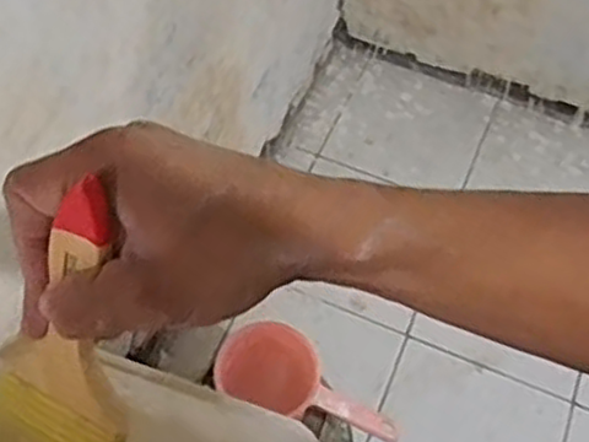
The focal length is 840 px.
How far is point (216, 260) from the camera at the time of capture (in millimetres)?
313

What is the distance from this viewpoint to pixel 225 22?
3.887ft

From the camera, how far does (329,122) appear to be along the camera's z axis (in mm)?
1770

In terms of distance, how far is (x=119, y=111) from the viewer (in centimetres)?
98.9

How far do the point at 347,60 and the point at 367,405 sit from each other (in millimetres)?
920

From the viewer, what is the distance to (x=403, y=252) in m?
0.328

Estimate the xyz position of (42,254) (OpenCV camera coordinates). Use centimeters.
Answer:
(-9.9, 1.3, 32.9)

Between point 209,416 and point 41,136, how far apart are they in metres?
0.522

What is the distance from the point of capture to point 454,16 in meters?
1.691

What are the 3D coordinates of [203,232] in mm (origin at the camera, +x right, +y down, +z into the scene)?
(-34, 4, 312)

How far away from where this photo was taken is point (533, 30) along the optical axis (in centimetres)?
166.8

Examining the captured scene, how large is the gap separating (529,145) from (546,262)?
150.0cm

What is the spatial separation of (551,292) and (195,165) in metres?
0.156

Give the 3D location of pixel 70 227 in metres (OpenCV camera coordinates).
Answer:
(-0.084, 0.002, 0.312)

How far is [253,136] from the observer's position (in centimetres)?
158.2

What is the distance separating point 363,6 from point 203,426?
4.695 feet

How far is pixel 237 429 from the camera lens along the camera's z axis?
16.39 inches
